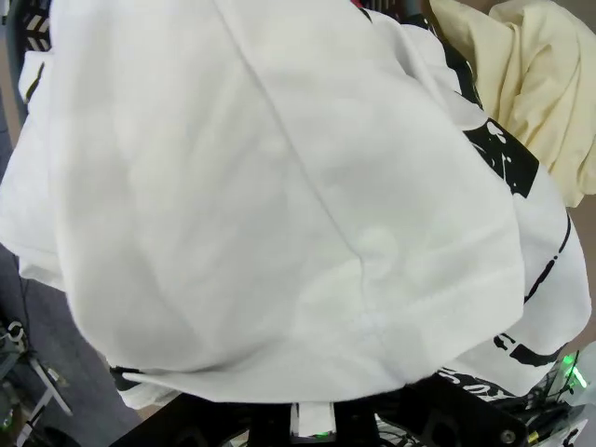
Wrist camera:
The distance between the camera and pixel (501, 299) comes out to 7.5 centimetres.
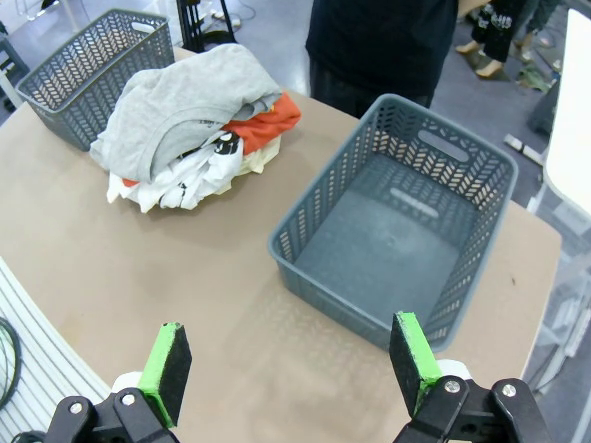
The distance between the camera and pixel (106, 188) comes out to 57.8 centimetres.
